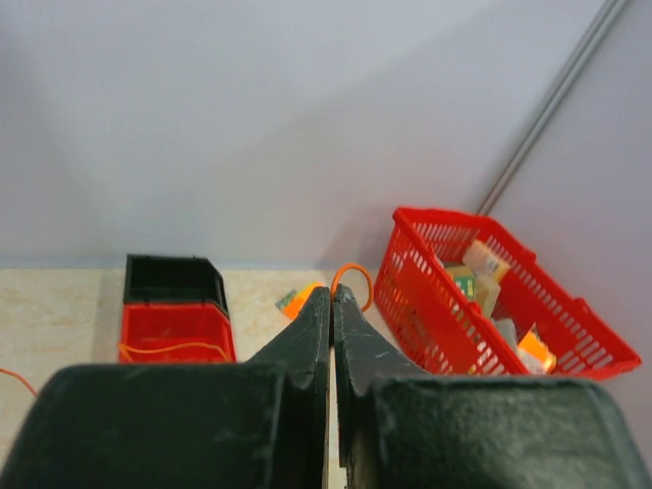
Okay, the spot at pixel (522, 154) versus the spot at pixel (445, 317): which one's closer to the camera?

The spot at pixel (445, 317).

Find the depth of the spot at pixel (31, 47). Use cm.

53.3 cm.

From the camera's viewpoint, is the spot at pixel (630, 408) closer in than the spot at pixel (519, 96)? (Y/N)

Y.

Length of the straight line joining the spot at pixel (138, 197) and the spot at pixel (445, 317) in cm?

60.3 cm.

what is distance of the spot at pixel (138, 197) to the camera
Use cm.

72.3 cm.

